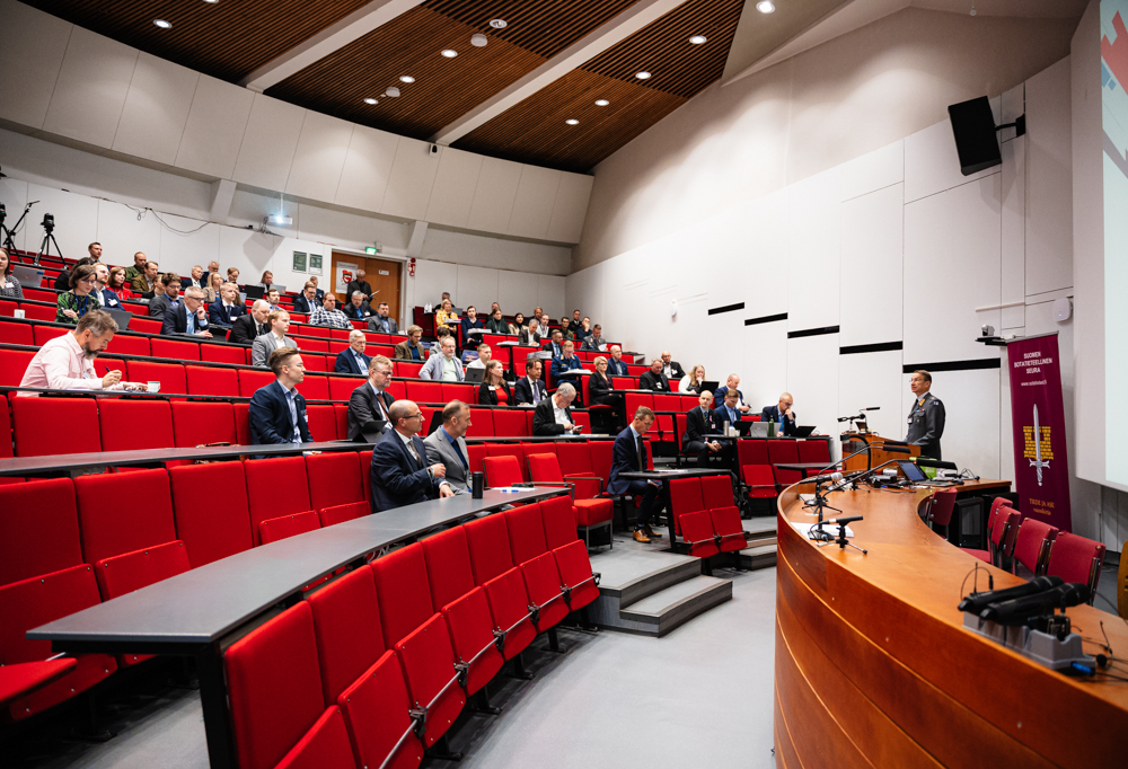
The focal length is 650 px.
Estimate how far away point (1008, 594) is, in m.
0.987
